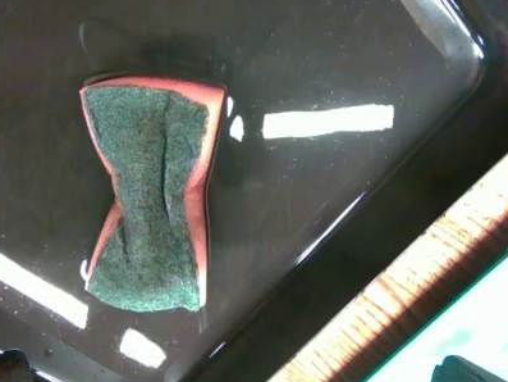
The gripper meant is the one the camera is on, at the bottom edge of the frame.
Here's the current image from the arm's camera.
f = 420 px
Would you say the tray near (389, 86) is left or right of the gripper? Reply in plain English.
Compared with the jaws, the tray near (389, 86) is off to the right.
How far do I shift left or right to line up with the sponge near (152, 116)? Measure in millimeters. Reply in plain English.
Measured left/right from the fingertips, the sponge near (152, 116) sits 27 millimeters left.
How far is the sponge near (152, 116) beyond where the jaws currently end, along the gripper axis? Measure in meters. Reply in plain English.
Ignoring sideways offset, the sponge near (152, 116) is ahead of the fingertips along the tool axis by 0.077 meters.
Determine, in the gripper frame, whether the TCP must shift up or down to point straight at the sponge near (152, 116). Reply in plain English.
For pointing at the sponge near (152, 116), the required vertical shift in gripper coordinates is up.
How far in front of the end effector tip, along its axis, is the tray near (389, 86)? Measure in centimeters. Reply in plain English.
Projected onto the approach axis, the distance from the fingertips to the tray near (389, 86) comes to 11.8 centimeters.
